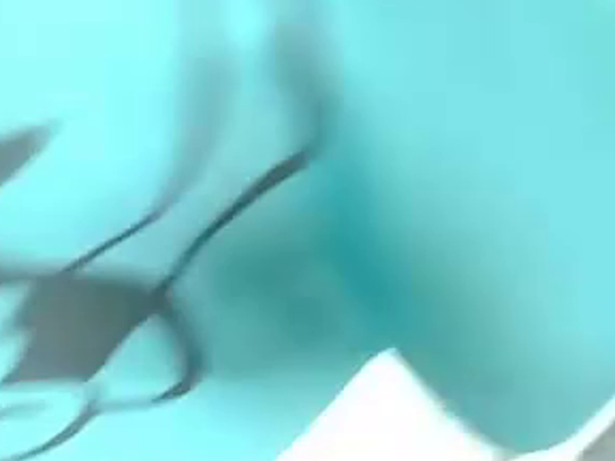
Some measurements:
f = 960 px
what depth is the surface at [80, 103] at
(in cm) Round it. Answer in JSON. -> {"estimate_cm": 9}
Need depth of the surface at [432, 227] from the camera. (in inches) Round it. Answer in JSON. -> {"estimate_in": 5}
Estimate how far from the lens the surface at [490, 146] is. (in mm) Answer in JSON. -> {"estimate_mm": 111}
